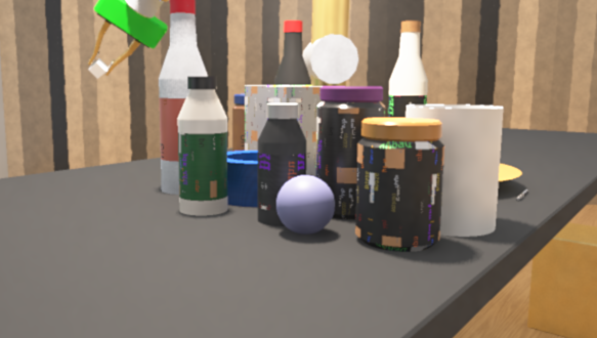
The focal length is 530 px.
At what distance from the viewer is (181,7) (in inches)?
24.07

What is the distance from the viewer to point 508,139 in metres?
1.314

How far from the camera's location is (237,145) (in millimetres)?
763

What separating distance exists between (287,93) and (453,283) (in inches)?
14.03

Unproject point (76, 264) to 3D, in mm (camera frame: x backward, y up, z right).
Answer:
(-384, -70, -164)

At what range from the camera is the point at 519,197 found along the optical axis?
0.628 meters

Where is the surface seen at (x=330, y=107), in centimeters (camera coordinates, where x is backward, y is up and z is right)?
(-51.3, 6.0, 3.0)

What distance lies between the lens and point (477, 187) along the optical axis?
47.3 centimetres

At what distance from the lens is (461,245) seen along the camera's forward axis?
17.78 inches

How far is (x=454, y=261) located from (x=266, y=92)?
0.355 m

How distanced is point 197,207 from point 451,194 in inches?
9.60

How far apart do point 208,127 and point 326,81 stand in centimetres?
65.7

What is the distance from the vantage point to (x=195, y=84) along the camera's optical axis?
1.718 feet

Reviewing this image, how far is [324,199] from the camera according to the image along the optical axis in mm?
454

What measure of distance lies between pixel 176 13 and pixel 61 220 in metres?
0.271

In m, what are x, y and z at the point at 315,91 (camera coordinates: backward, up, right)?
(-0.692, 0.101, 0.022)

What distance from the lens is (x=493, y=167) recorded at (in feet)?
1.570
